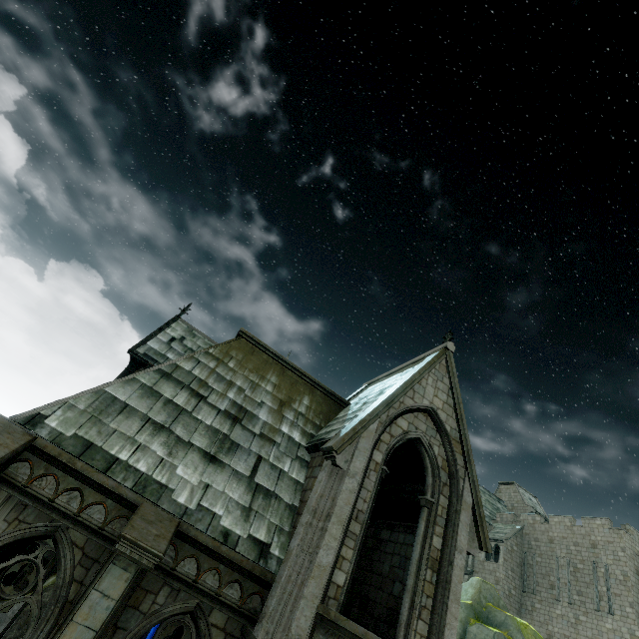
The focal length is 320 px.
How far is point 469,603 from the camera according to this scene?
24500 millimetres

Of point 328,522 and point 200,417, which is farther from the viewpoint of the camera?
point 200,417

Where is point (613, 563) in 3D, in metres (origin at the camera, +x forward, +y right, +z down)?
(27.61, 25.41, 21.10)

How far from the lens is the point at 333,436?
8.95 metres

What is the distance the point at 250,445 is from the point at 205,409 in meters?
1.67

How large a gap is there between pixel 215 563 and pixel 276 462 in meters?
2.90

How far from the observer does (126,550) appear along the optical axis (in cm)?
598

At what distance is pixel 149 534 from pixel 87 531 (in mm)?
1407

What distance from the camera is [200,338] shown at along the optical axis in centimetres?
1443

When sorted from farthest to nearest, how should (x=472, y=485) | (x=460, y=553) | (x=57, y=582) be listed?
(x=472, y=485)
(x=460, y=553)
(x=57, y=582)

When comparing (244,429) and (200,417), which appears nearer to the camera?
(200,417)

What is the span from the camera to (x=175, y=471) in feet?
25.1

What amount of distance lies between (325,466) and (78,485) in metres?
5.44

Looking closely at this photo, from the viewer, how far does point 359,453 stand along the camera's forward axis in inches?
333

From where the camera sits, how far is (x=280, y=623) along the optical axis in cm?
634

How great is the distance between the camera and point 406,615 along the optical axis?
25.0ft

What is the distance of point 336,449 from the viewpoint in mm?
8164

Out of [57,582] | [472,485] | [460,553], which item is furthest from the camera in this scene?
[472,485]

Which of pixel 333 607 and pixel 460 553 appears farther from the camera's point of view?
pixel 460 553

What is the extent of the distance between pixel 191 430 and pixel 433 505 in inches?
279

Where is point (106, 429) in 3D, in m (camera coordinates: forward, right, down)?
(7.39, -4.93, 2.55)

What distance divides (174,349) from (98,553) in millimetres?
7615

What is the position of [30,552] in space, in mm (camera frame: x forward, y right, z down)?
(10562, -9556, 7707)
